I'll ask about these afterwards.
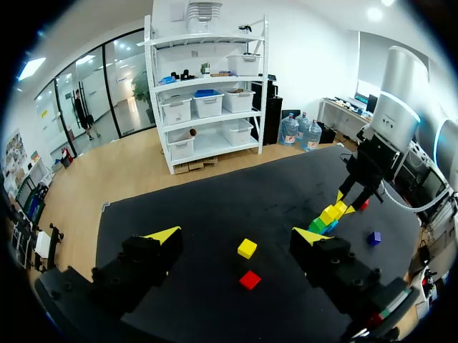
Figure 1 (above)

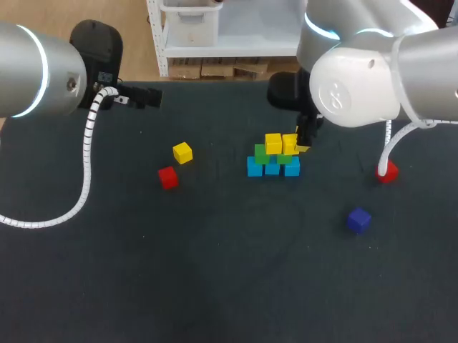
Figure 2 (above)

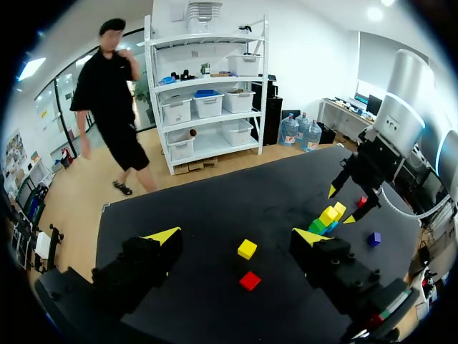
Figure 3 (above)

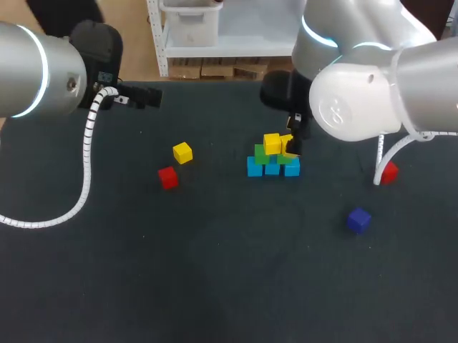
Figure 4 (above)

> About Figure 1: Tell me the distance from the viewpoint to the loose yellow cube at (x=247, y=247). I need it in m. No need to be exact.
about 0.3 m
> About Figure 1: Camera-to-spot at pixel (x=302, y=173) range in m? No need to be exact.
about 0.5 m
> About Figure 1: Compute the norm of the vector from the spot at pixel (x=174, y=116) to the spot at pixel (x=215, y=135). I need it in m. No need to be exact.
about 0.7 m
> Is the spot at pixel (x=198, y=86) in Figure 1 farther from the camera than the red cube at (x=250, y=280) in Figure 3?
yes
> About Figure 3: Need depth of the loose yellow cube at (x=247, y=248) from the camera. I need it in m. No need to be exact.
about 0.3 m
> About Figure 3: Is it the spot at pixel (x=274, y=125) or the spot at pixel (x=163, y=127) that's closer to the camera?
the spot at pixel (x=163, y=127)
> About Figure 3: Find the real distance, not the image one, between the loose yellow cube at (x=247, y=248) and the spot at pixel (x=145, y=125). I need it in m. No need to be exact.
about 3.3 m
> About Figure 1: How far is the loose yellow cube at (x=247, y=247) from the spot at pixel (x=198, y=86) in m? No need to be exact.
about 1.8 m
